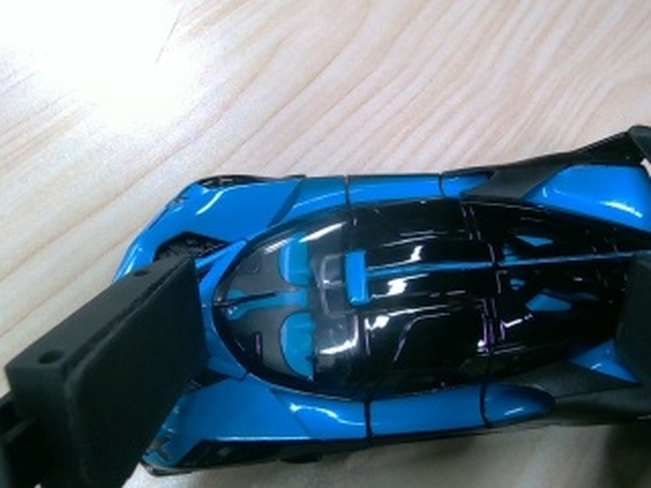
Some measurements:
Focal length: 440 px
Q: I'd like the distance from the camera to the blue-and-black toy car at (x=393, y=306). Answer in mm. A rough figure will do.
A: 85
Q: I'd like the distance from the camera to the spot at pixel (x=178, y=238). Answer in mm. A rough figure will do.
A: 107
Q: I'd like the distance from the camera to the spot at pixel (x=29, y=373). Answer in mm. A rough figure will do.
A: 56
Q: I'd like the distance from the camera to the spot at pixel (x=365, y=413). Answer in mm. A rough figure will do.
A: 86
Q: I'd like the distance from the camera to the spot at pixel (x=35, y=259). Answer in mm. A rough figure will do.
A: 132
